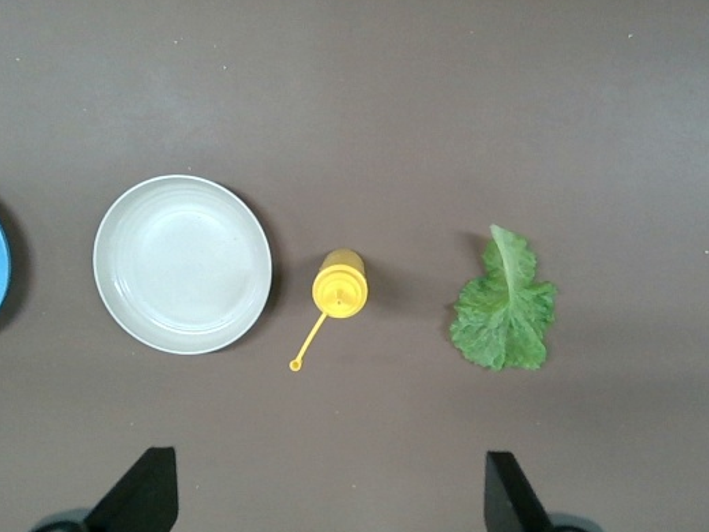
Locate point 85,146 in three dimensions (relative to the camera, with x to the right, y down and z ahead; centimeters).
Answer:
(-30.0, -13.3, 59.6)

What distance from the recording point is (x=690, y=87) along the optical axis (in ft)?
1.803

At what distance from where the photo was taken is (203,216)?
23.33 inches

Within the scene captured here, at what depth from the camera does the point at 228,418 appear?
631 millimetres

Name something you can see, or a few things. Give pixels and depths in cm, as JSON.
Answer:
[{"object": "lettuce", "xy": [505, 311], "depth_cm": 57.2}]

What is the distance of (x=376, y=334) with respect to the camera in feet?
1.989

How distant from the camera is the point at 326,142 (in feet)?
1.901

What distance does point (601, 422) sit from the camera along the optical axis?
0.605m

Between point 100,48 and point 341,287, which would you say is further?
point 100,48

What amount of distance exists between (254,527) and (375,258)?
1.202ft

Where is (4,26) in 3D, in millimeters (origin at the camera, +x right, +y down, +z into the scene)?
(-380, -260, 583)

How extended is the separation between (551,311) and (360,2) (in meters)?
0.395

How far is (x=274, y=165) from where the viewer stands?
586 mm

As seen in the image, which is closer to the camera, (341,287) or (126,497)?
(126,497)

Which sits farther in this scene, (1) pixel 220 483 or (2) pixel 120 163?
(1) pixel 220 483

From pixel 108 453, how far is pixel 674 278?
696 mm

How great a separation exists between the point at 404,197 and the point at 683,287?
0.331 meters

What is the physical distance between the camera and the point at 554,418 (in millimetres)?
608
